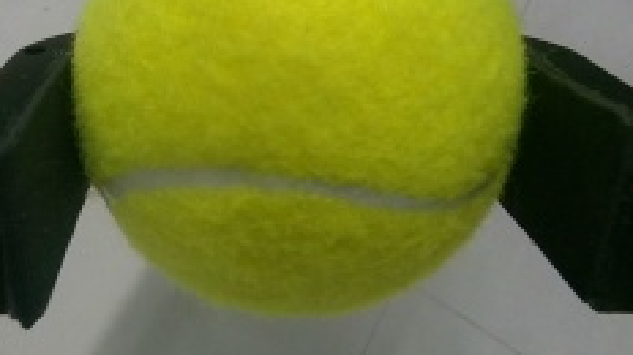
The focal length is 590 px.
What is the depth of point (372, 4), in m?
0.07
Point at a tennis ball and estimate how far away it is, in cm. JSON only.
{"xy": [301, 45], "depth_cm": 7.2}
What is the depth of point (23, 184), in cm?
7.8
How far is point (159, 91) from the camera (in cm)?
7.8
